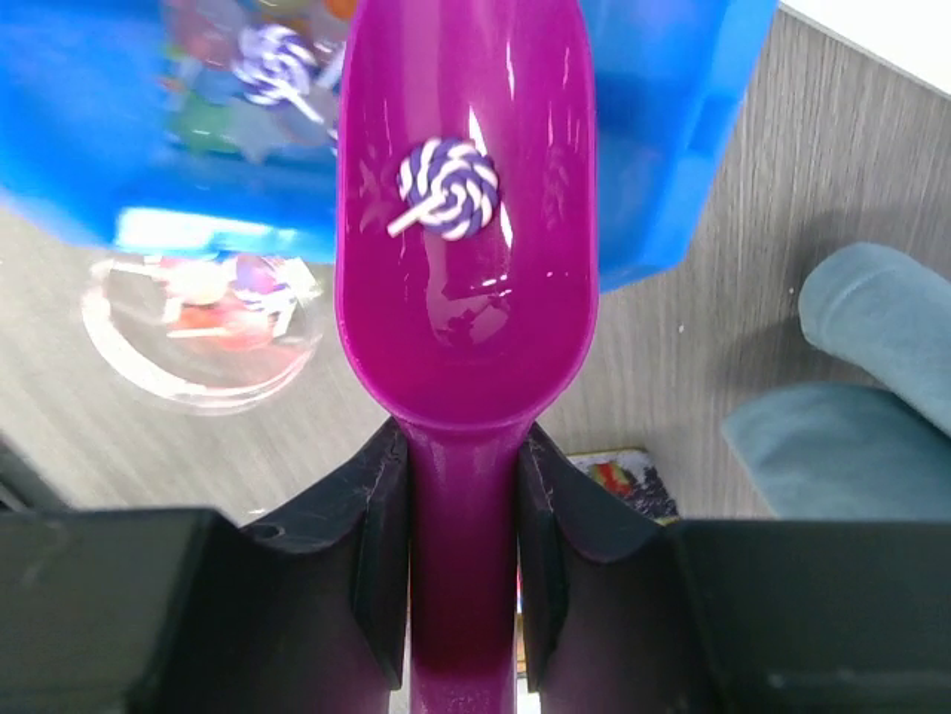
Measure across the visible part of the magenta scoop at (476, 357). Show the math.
Physical size ≈ 4.9 cm
Edge pixels: (348, 357), (584, 357)
Size in the image = 584 - 348 = 236 px
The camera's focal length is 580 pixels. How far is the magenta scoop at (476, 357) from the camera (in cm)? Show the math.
Depth = focal length · physical size / size in the image = 580 · 4.9 / 236 = 12.0 cm
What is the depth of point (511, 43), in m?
0.129
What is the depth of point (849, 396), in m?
0.275
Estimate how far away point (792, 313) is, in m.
0.332
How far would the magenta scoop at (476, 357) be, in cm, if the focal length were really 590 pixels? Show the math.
Depth = focal length · physical size / size in the image = 590 · 4.9 / 236 = 12.2 cm
